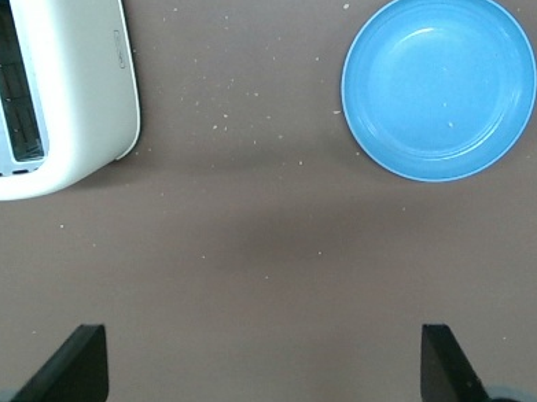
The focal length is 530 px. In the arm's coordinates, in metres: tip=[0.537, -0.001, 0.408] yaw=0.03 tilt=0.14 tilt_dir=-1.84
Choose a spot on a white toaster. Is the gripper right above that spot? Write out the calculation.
White toaster: at (7, 13)
Where the gripper would land: (305, 107)
Error right in the image ~ -0.238 m
Error up in the image ~ 0.105 m
Image right, in the arm's axes = (cos(yaw), sin(yaw)) = (cos(0.03), sin(0.03)) = (1.000, 0.030)
Image up, in the arm's axes = (-sin(yaw), cos(yaw)) = (-0.030, 1.000)
Move = error right * image right + error up * image up = -0.238 * (1.000, 0.030) + 0.105 * (-0.030, 1.000) = (-0.241, 0.098) m
Target = tip + move = (0.537, -0.001) + (-0.241, 0.098) = (0.296, 0.097) m
Distance to move = sqrt((-0.241)**2 + 0.098**2) = 0.260 m
Lined up (within 0.02 m)? 0.260 >= 0.02, so no
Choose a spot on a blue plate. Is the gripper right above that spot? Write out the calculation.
Blue plate: at (440, 67)
Where the gripper would land: (305, 107)
Error right in the image ~ 0.141 m
Error up in the image ~ 0.041 m
Image right, in the arm's axes = (cos(yaw), sin(yaw)) = (cos(0.03), sin(0.03)) = (1.000, 0.030)
Image up, in the arm's axes = (-sin(yaw), cos(yaw)) = (-0.030, 1.000)
Move = error right * image right + error up * image up = 0.141 * (1.000, 0.030) + 0.041 * (-0.030, 1.000) = (0.140, 0.045) m
Target = tip + move = (0.537, -0.001) + (0.140, 0.045) = (0.677, 0.044) m
Distance to move = sqrt(0.140**2 + 0.045**2) = 0.147 m
Lined up (within 0.02 m)? 0.147 >= 0.02, so no
